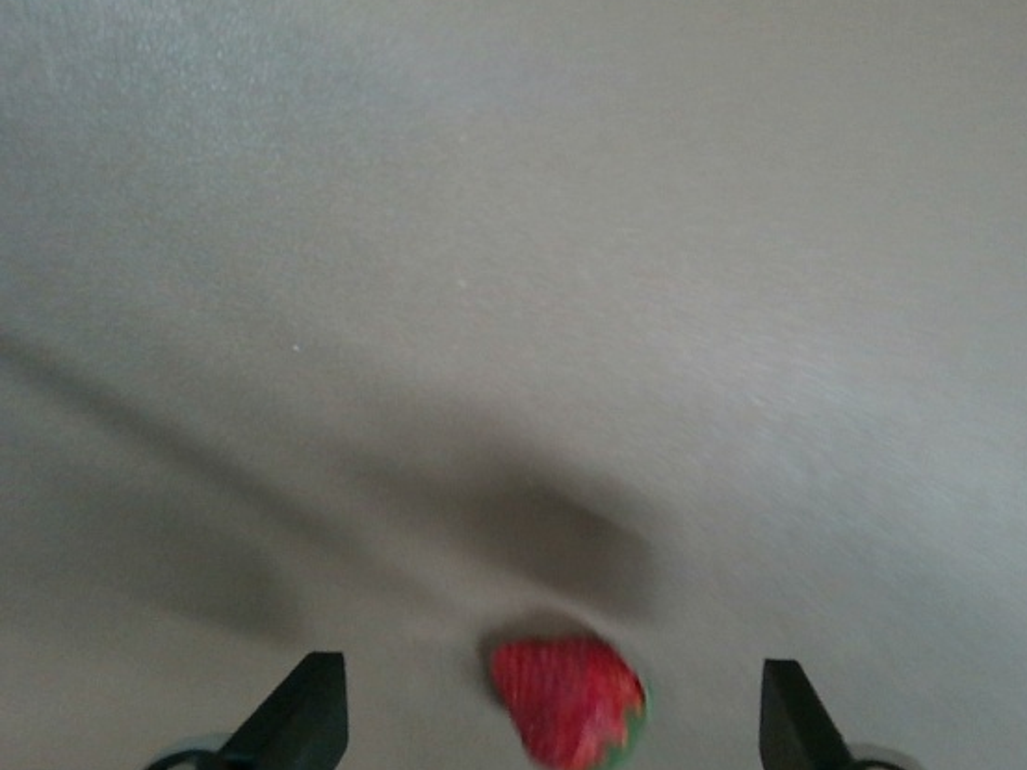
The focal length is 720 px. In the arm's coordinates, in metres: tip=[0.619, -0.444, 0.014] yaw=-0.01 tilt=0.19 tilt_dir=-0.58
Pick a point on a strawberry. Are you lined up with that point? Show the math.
Strawberry: pixel (567, 705)
Spot straight below the gripper: (550, 678)
Gap right in the image ≈ 0.004 m
Gap up in the image ≈ -0.006 m
Image right, in the arm's axes = (cos(yaw), sin(yaw)) = (cos(-0.01), sin(-0.01)) = (1.000, -0.010)
Image up, in the arm's axes = (-sin(yaw), cos(yaw)) = (0.010, 1.000)
Move = gap right × image right + gap up × image up = 0.004 × (1.000, -0.010) + (-0.006) × (0.010, 1.000) = (0.004, -0.006) m
Goal = tip + move = (0.619, -0.444) + (0.004, -0.006) = (0.623, -0.450) m
Length of the move = √(0.004² + (-0.006)²) = 0.007 m
Lined up (within 0.02 m)? 0.007 < 0.02, so yes
